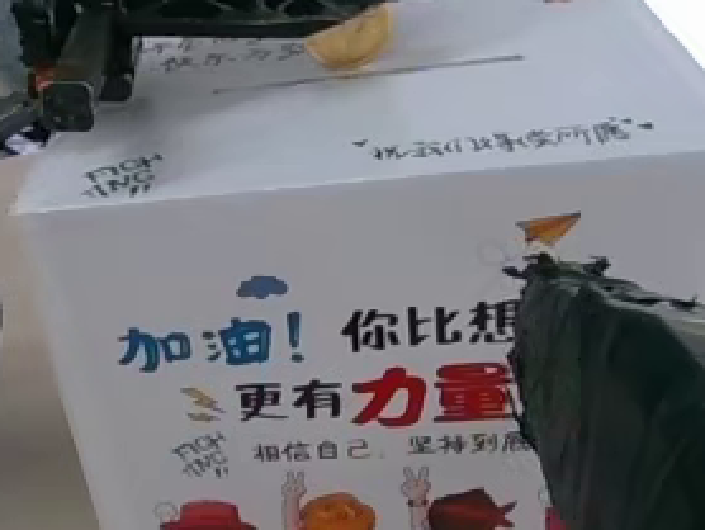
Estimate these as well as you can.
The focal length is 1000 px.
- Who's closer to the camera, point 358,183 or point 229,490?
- Point 358,183
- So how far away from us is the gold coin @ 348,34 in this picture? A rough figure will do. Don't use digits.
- Twenty-seven centimetres
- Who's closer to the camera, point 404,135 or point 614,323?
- Point 614,323
